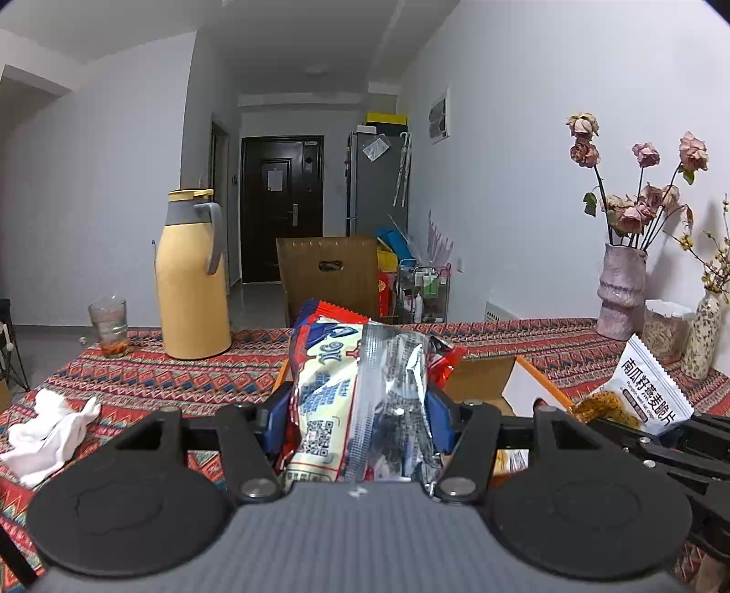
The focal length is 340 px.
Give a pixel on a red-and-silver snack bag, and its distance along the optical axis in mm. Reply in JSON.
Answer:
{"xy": [360, 388], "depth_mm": 126}

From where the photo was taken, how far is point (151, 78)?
201.5cm

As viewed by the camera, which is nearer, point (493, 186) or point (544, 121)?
point (544, 121)

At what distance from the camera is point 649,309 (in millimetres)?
568

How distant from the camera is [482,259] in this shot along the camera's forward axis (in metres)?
1.76

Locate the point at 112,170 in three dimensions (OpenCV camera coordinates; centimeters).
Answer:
(-210.6, -114.4, 216.7)

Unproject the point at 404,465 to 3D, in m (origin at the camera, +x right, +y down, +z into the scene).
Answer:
(0.015, 0.055, 0.108)

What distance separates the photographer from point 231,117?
3615mm

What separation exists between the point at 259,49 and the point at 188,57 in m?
0.87

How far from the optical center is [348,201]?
121.95 inches

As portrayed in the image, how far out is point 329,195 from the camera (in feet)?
15.37

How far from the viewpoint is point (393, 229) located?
2833 millimetres

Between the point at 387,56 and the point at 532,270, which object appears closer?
the point at 532,270

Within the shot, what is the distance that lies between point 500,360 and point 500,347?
0.24m

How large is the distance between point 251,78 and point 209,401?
4.27 meters

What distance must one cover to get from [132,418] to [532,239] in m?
1.46

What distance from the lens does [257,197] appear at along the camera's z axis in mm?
4552

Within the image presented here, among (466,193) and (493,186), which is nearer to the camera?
(493,186)
